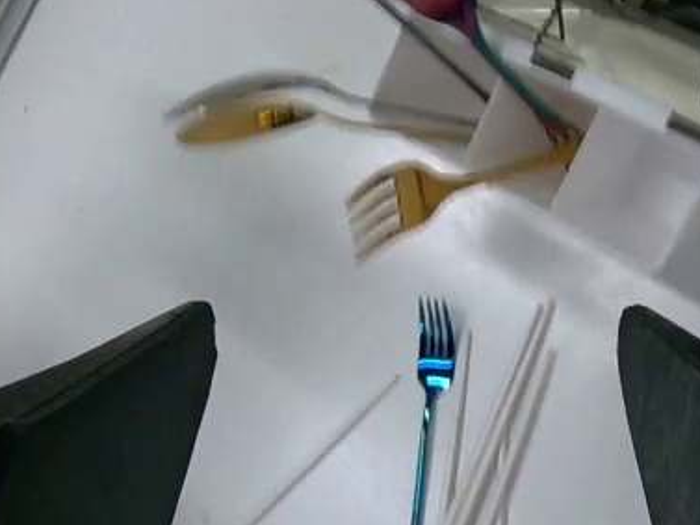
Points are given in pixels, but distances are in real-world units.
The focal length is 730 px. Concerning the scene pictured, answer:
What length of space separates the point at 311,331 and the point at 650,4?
28.7 centimetres

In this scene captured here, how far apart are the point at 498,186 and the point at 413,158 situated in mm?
174

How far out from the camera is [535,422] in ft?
1.356

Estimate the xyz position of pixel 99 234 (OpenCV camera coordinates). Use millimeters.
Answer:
(-192, -22, 591)

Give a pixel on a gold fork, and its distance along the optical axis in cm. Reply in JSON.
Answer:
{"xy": [426, 195], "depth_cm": 26.8}

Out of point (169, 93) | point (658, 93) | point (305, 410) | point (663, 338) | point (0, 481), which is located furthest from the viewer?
point (169, 93)

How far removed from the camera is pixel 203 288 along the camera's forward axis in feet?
1.766

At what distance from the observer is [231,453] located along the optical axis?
0.511m

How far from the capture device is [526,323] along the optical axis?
1.382 feet

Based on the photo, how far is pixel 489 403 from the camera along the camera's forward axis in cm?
42.8

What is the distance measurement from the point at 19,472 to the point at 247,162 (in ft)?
1.491

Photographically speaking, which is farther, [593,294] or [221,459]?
[221,459]

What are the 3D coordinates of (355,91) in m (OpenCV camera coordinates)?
(0.004, -0.116, 0.494)

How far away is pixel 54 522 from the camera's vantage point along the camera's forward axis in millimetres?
95

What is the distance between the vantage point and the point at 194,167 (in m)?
0.553

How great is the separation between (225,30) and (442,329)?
0.284m

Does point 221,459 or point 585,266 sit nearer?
point 585,266

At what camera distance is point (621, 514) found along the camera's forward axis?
386 mm
